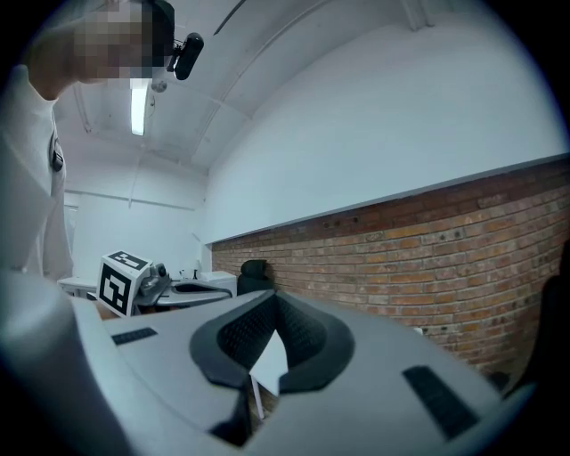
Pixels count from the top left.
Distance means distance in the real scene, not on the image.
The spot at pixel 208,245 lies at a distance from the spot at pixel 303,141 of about 2.37 meters.
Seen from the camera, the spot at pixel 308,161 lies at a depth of 0.86 meters.
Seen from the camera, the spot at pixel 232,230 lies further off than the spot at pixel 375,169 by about 0.94 meters.
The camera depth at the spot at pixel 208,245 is 2.40 meters.
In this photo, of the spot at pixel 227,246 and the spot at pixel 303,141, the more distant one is the spot at pixel 227,246.
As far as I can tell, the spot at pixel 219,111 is 1.42 meters from the camera.
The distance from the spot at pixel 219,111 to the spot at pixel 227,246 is 1.95 meters.
